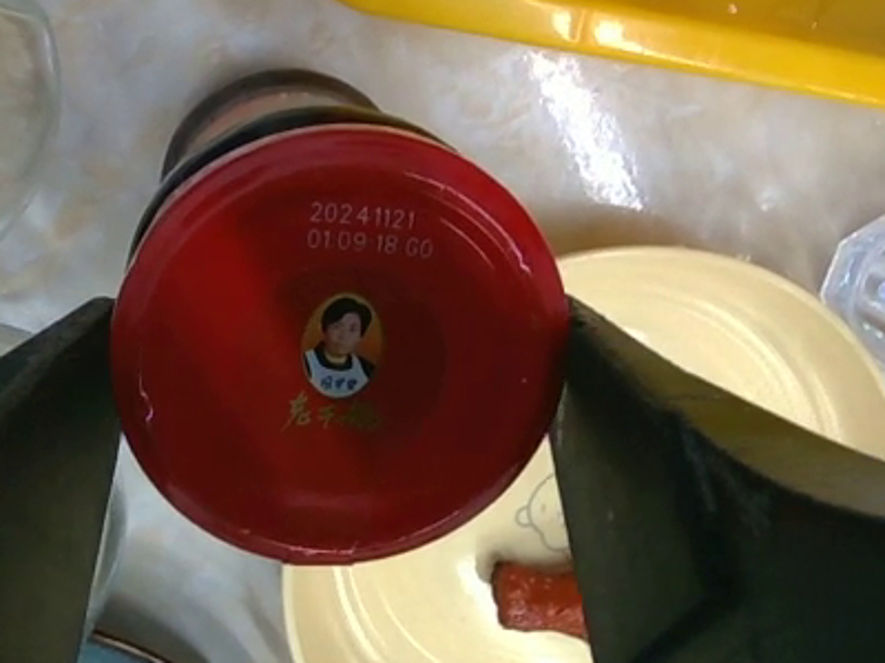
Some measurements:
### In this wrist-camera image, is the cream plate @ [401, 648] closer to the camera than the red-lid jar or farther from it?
farther

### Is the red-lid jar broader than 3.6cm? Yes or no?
yes

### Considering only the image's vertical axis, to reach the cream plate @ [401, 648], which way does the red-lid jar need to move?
down

